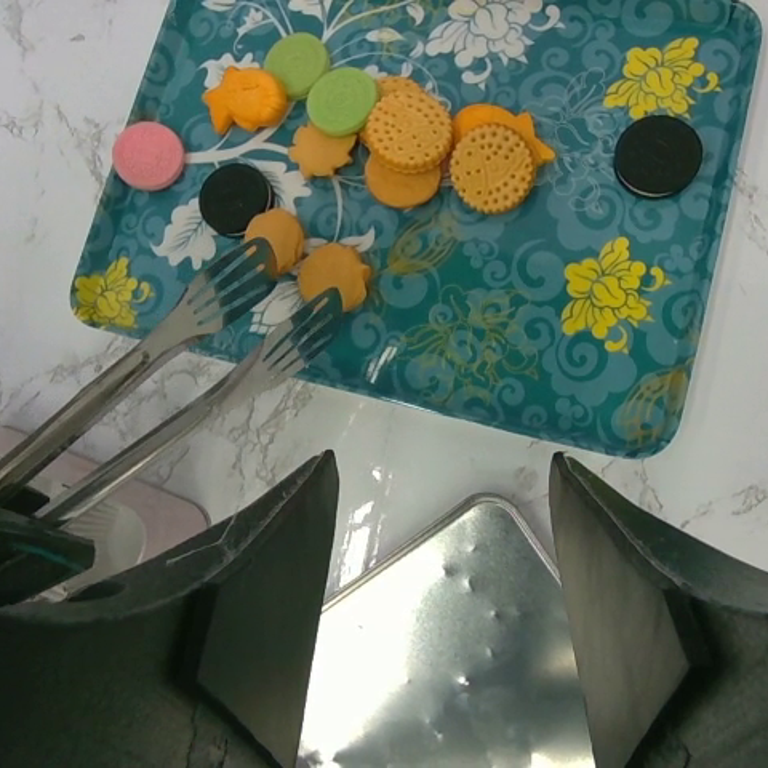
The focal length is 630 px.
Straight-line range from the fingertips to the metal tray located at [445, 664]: 22.1 centimetres.
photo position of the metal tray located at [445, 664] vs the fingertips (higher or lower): Lower.
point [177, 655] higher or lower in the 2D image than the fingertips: Lower.
